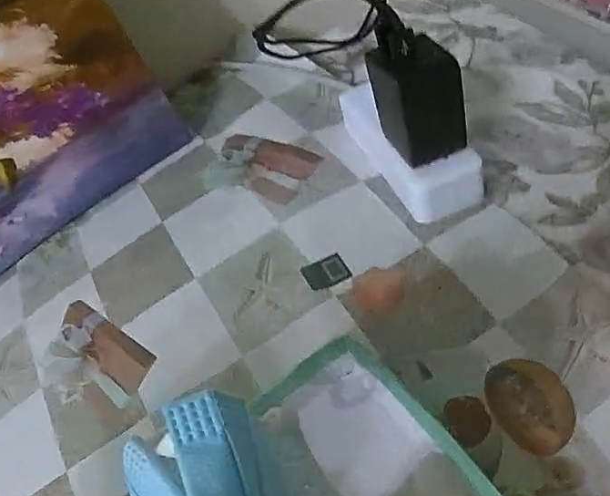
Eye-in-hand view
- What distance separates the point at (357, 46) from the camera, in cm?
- Looks like 47.7 cm.
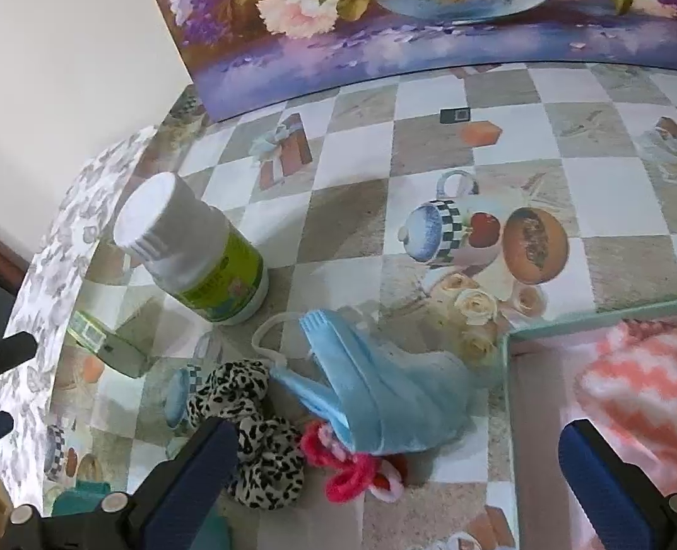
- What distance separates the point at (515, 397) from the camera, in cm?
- Looks like 16.3 cm.
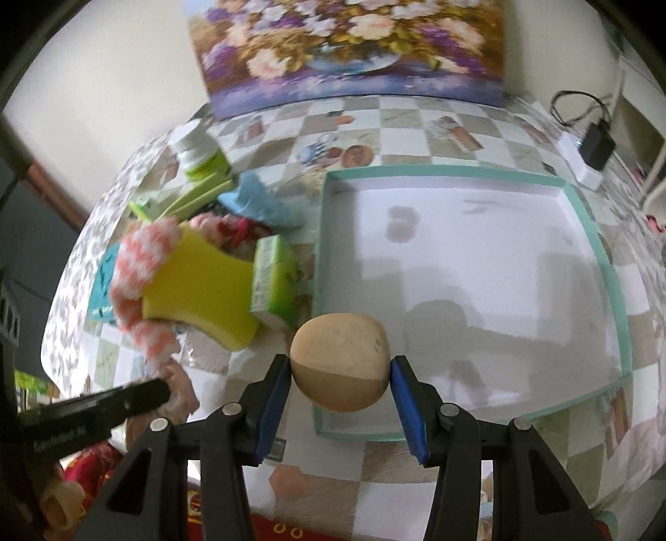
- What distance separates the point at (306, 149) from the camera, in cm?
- Looks like 30.7 cm.
